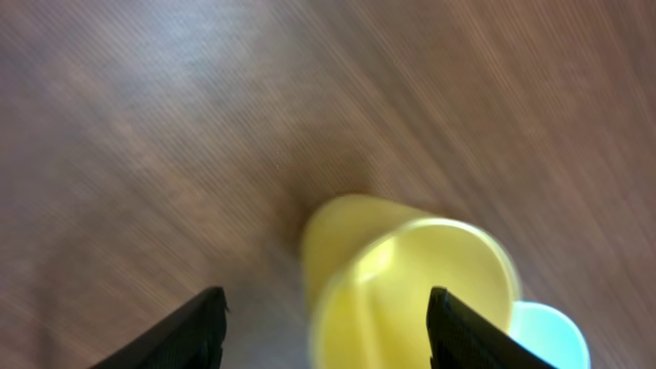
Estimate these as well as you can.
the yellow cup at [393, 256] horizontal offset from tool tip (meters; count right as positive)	0.036
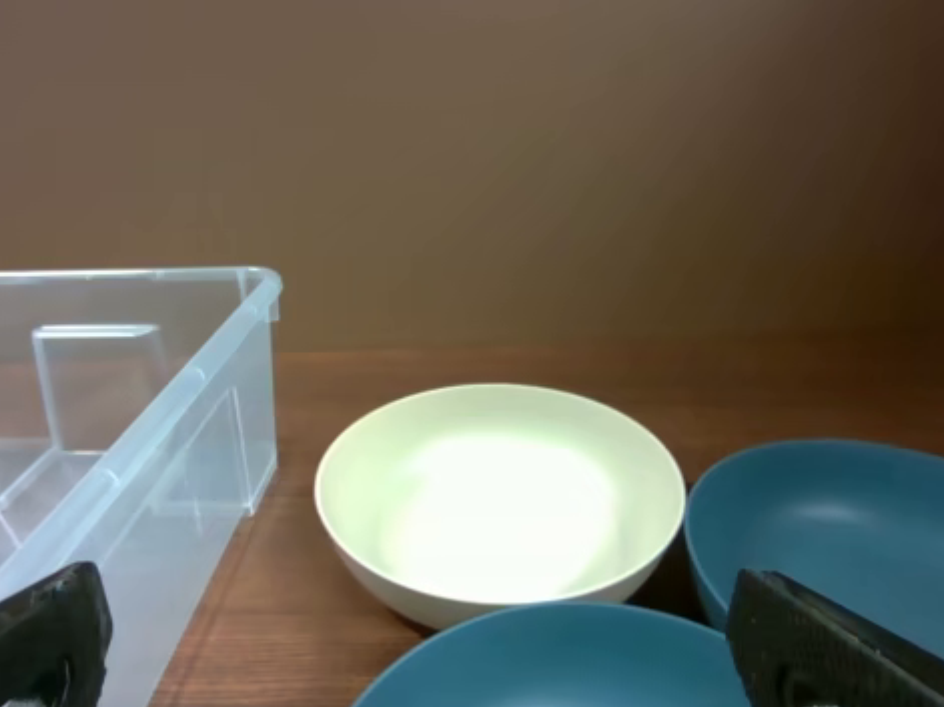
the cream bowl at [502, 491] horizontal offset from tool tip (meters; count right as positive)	0.041
